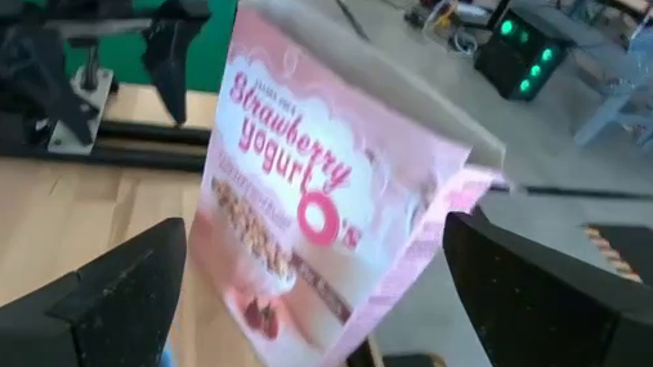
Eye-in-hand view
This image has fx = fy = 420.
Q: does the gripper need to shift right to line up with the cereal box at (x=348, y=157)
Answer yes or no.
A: yes
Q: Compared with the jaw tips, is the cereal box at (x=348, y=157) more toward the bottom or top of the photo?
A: top
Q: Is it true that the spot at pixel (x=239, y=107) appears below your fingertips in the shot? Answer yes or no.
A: no
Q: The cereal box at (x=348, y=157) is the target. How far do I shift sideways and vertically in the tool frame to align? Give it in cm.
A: right: 3.9 centimetres, down: 2.8 centimetres
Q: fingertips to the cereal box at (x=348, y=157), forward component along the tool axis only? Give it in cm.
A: about 15.1 centimetres
